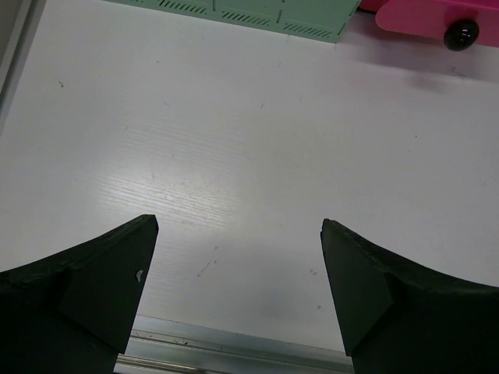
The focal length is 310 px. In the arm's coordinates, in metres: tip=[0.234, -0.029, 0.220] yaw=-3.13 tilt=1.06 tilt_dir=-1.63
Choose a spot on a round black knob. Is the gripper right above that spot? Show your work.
Round black knob: at (461, 34)
Spot straight below the gripper: (223, 234)
Gap right in the picture: about 0.236 m
Gap up in the picture: about 0.202 m
Picture right, in the arm's axes = (cos(yaw), sin(yaw)) = (cos(-3.13), sin(-3.13)) = (-1.000, -0.012)
Picture up, in the arm's axes = (-sin(yaw), cos(yaw)) = (0.012, -1.000)
Move = gap right * picture right + gap up * picture up = 0.236 * (-1.000, -0.012) + 0.202 * (0.012, -1.000) = (-0.234, -0.205) m
Goal = tip + move = (0.234, -0.029) + (-0.234, -0.205) = (0.000, -0.234) m
Length of the move = sqrt((-0.234)^2 + (-0.205)^2) = 0.311 m
Lined up (within 0.02 m)? 0.311 >= 0.02, so no
